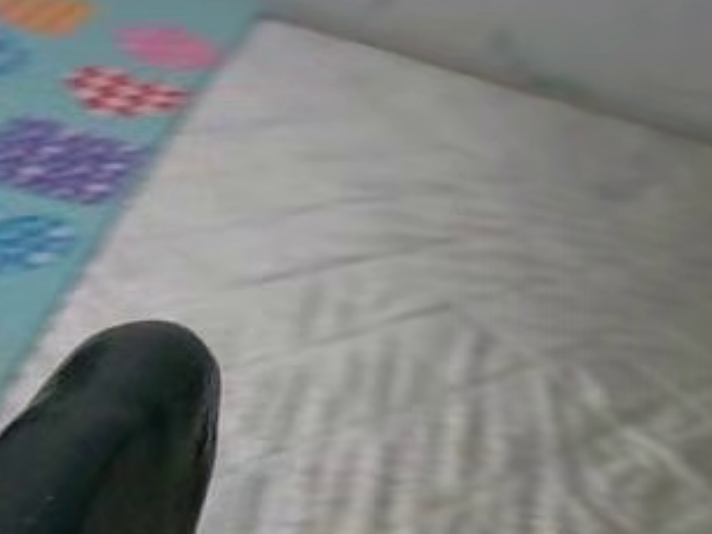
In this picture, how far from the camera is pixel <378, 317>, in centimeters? 82.8cm
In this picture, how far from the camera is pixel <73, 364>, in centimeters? 9.2cm
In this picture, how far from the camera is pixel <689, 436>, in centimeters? 78.3cm
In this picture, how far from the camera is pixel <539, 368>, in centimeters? 81.7cm
